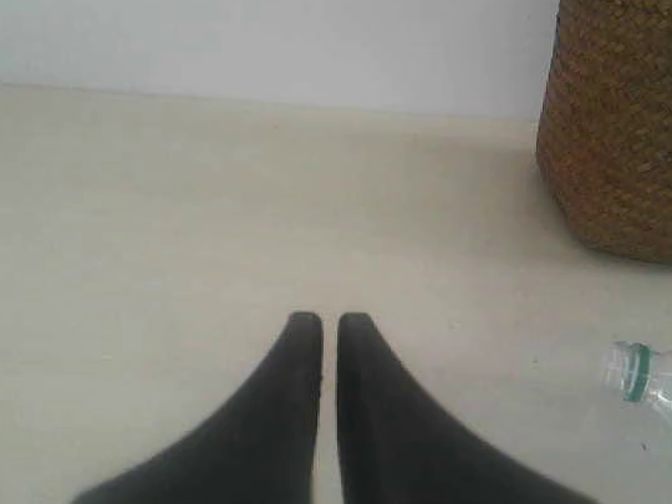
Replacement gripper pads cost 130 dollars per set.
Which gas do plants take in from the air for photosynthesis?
Carbon dioxide
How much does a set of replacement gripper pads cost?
130 dollars
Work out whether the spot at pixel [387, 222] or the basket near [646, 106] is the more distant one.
The spot at pixel [387, 222].
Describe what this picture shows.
A robot gripper's two dark fingers reach over a pale surface, with a brown woven object and part of a clear plastic bottle at the right edge.
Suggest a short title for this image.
Gripper above a nearly empty tabletop
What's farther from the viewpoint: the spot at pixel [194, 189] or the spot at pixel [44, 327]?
The spot at pixel [194, 189].
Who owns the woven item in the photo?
The photo can't tell me who owns it.
